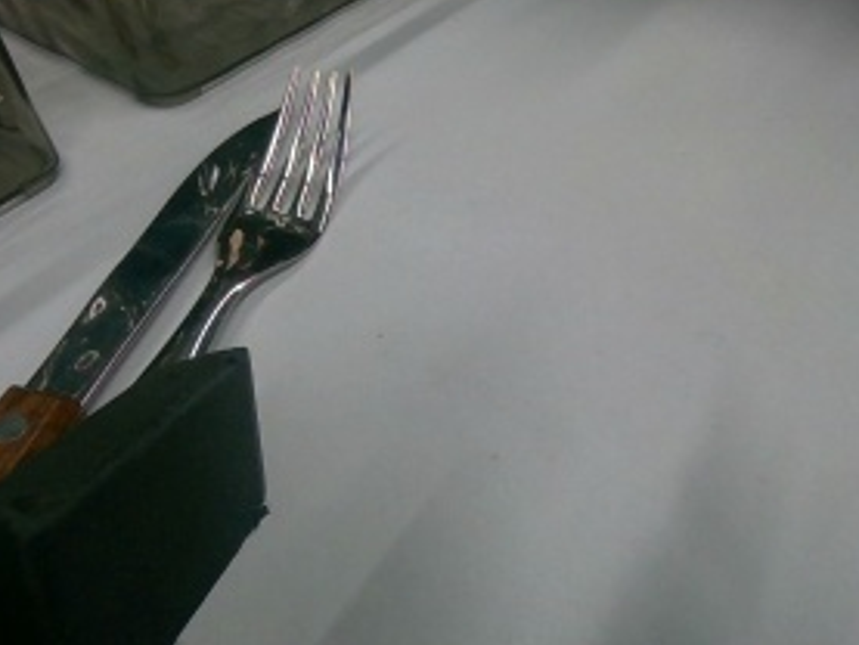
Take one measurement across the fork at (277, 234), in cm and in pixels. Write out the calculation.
True span ≈ 2.2 cm
Opposite edges: (234, 214), (307, 249)
Apparent span = sqrt((307 - 234)^2 + (249 - 214)^2) = 81 px
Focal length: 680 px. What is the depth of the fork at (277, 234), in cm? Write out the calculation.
Depth = focal length * true span / apparent span = 680 * 2.2 / 81 = 18.5 cm
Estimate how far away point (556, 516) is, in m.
0.135
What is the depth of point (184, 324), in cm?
14.9
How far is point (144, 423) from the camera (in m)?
0.067
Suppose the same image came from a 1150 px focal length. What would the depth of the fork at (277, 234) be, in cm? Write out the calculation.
Depth = focal length * true span / apparent span = 1150 * 2.2 / 81 = 31.2 cm
